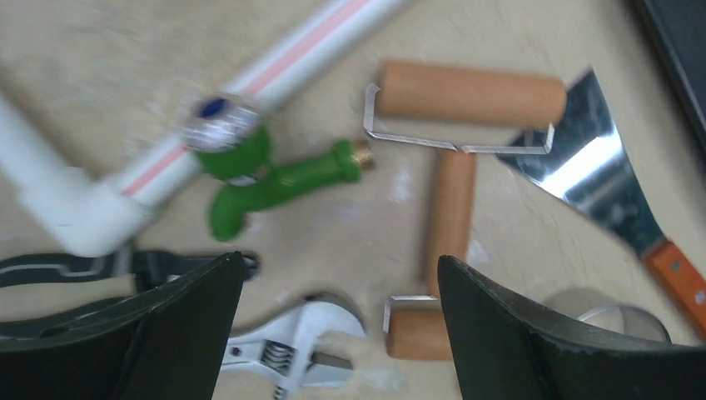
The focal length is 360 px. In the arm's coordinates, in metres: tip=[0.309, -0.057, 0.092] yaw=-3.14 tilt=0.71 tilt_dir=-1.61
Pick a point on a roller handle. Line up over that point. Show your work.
Roller handle: at (418, 337)
Going straight down, the gripper lands at: (340, 222)
Offset right in the image: about 0.047 m
Offset up in the image: about -0.067 m
Image right, in the arm's axes = (cos(yaw), sin(yaw)) = (cos(-3.14), sin(-3.14)) = (-1.000, -0.002)
Image up, in the arm's axes = (-sin(yaw), cos(yaw)) = (0.002, -1.000)
Move = offset right * image right + offset up * image up = 0.047 * (-1.000, -0.002) + (-0.067) * (0.002, -1.000) = (-0.047, 0.067) m
Goal = tip + move = (0.309, -0.057) + (-0.047, 0.067) = (0.262, 0.010) m
Length of the move = sqrt((-0.047)^2 + 0.067^2) = 0.082 m
Lined up before moving (within 0.02 m)? 0.082 >= 0.02, so no
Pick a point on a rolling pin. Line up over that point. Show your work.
Rolling pin: at (432, 92)
Going straight down, the gripper lands at: (340, 222)
Offset right in the image: about 0.050 m
Offset up in the image: about 0.078 m
Image right, in the arm's axes = (cos(yaw), sin(yaw)) = (cos(-3.14), sin(-3.14)) = (-1.000, -0.002)
Image up, in the arm's axes = (-sin(yaw), cos(yaw)) = (0.002, -1.000)
Move = offset right * image right + offset up * image up = 0.050 * (-1.000, -0.002) + 0.078 * (0.002, -1.000) = (-0.050, -0.078) m
Goal = tip + move = (0.309, -0.057) + (-0.050, -0.078) = (0.259, -0.135) m
Length of the move = sqrt((-0.050)^2 + (-0.078)^2) = 0.093 m
Lined up before moving (within 0.02 m)? 0.093 >= 0.02, so no
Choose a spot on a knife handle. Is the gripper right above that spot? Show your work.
Knife handle: at (668, 262)
Going straight down, the gripper lands at: (340, 222)
Offset right in the image: about 0.220 m
Offset up in the image: about -0.026 m
Image right, in the arm's axes = (cos(yaw), sin(yaw)) = (cos(-3.14), sin(-3.14)) = (-1.000, -0.002)
Image up, in the arm's axes = (-sin(yaw), cos(yaw)) = (0.002, -1.000)
Move = offset right * image right + offset up * image up = 0.220 * (-1.000, -0.002) + (-0.026) * (0.002, -1.000) = (-0.220, 0.026) m
Goal = tip + move = (0.309, -0.057) + (-0.220, 0.026) = (0.089, -0.031) m
Length of the move = sqrt((-0.220)^2 + 0.026^2) = 0.222 m
Lined up (within 0.02 m)? 0.222 >= 0.02, so no
